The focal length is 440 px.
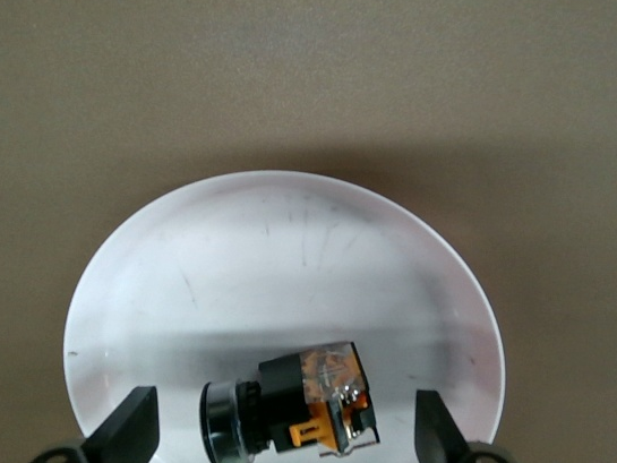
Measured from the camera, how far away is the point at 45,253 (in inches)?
7.81

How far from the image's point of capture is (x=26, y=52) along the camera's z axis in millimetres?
177

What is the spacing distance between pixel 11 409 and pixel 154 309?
0.101m

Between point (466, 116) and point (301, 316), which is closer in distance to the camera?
point (466, 116)

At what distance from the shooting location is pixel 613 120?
0.165 meters

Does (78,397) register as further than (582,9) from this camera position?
Yes

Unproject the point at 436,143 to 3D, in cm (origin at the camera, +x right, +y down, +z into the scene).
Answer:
(5.1, -3.5, 17.2)

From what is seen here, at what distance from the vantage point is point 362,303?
0.620ft

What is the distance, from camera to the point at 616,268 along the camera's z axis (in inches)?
7.03

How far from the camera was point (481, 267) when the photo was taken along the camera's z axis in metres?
0.183

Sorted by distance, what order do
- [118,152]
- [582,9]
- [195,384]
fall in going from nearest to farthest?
[582,9], [118,152], [195,384]

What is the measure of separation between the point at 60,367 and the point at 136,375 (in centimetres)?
4.1

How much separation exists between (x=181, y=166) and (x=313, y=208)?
57 millimetres

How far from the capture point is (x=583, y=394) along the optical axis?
194 millimetres

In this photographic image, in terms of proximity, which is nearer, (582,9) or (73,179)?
(582,9)

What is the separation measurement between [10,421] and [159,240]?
135 mm

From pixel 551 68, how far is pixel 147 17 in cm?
15.5

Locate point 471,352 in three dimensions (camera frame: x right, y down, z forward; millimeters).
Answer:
(69, 52, 183)

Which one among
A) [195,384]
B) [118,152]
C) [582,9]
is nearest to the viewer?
[582,9]

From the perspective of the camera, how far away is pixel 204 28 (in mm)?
169

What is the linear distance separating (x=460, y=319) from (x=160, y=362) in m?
0.137

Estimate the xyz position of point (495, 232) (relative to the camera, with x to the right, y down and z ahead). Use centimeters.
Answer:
(7.7, 0.1, 17.9)

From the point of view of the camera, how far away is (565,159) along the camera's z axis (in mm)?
170
